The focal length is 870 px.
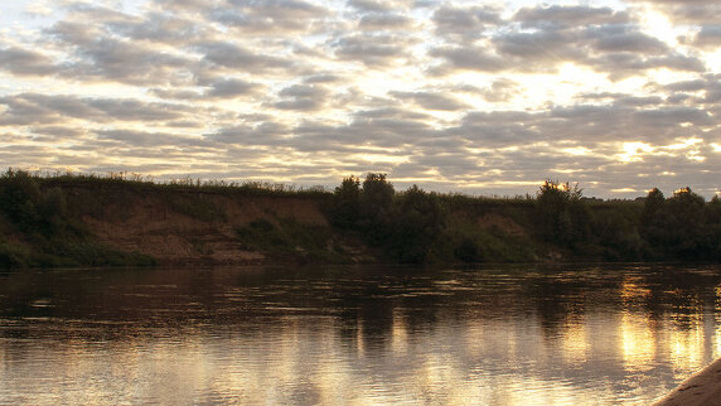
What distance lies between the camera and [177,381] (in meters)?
16.5

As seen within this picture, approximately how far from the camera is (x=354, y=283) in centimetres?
4749

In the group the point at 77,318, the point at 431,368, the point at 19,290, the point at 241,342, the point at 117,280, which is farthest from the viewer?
the point at 117,280

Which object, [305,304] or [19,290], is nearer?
[305,304]

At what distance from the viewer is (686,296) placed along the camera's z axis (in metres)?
37.1

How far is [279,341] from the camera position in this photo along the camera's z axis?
2212 cm

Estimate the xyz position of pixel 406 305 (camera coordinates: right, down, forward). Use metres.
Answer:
(1.78, 3.82, 32.58)

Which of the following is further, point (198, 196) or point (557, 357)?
point (198, 196)

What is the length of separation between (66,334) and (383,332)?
317 inches

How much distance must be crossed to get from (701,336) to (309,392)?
502 inches

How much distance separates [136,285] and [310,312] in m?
16.3

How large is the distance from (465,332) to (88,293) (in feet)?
65.5

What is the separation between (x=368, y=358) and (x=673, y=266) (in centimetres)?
5754

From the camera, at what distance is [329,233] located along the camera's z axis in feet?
245

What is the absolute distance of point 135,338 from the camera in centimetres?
2286

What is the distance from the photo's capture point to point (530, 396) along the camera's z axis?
49.0 ft

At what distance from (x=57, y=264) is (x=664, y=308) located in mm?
40389

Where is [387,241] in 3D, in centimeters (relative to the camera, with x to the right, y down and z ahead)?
(247, 327, 7451)

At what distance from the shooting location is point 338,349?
20.6 metres

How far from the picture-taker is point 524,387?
51.5 feet

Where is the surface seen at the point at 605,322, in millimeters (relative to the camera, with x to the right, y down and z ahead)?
(7756, 3795, 26826)

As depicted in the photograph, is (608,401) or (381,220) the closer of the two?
(608,401)

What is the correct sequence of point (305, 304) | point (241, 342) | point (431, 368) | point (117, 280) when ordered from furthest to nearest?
point (117, 280) > point (305, 304) > point (241, 342) > point (431, 368)
